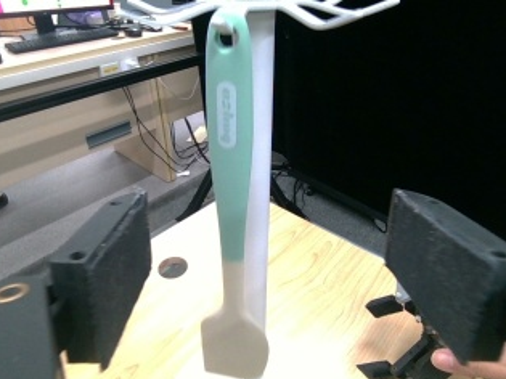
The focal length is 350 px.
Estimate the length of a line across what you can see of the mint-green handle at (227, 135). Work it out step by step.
Physical size ≈ 1.7 cm
Edges: (209, 135), (253, 135)
Size in the image = 253 - 209 = 44 px
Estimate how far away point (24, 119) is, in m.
1.306
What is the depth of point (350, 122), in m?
1.395
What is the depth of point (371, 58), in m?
1.199
